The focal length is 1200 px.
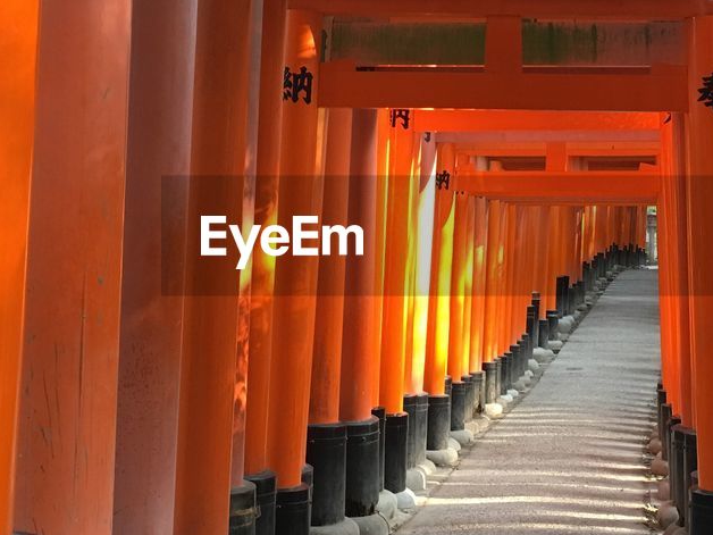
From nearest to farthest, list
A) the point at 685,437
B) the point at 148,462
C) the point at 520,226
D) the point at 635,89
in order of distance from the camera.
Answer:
the point at 148,462 → the point at 635,89 → the point at 685,437 → the point at 520,226

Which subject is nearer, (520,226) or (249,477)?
(249,477)

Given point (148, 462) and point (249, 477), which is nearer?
point (148, 462)

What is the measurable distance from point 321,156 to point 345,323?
1727mm

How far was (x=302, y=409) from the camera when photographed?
726 cm

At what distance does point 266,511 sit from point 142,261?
2950mm

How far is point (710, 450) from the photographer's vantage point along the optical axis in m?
6.99

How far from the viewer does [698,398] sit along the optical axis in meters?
7.03

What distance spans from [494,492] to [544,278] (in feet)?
58.8

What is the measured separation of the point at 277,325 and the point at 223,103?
3061 millimetres

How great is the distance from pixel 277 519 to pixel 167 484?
131 inches

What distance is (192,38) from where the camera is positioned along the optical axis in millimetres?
3828

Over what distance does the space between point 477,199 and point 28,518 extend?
15090mm

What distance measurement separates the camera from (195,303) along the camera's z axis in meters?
4.49

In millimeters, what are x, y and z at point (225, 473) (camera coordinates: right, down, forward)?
(-489, 767, 4521)

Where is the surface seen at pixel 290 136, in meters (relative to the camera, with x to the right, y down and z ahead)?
(-0.40, -0.79, 7.21)

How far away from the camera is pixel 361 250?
32.0 ft

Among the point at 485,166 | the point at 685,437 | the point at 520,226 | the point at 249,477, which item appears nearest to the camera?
the point at 249,477

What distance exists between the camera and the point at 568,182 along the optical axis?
52.6 feet

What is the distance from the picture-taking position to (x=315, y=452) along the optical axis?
9.07 meters

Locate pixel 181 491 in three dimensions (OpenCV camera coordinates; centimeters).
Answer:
(-64, 82, 444)

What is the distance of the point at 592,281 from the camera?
41.9 meters

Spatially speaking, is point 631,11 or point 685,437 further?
point 685,437
